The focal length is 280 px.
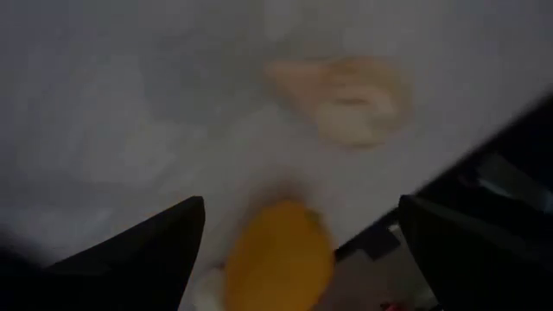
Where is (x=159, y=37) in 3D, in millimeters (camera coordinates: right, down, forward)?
(-60, -61, 140)

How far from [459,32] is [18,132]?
25.9 cm

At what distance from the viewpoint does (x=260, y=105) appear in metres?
0.167

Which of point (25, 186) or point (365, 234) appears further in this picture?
point (365, 234)

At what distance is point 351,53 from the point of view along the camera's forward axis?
0.539ft

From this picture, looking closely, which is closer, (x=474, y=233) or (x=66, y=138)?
(x=474, y=233)

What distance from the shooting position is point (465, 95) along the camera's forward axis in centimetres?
19.4

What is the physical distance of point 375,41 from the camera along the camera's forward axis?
16.4 centimetres

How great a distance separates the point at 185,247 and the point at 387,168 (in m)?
0.165

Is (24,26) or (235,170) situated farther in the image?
(235,170)

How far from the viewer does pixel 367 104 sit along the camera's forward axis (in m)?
0.181

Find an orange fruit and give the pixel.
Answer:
[276,258]

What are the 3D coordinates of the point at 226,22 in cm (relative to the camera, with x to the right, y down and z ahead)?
(-2.7, -7.0, 14.3)

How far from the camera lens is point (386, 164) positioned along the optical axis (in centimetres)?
20.8

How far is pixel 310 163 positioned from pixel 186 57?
102mm

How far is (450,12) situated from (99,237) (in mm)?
263

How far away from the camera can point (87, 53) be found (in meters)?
0.136

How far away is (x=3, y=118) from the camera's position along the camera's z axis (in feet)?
0.464
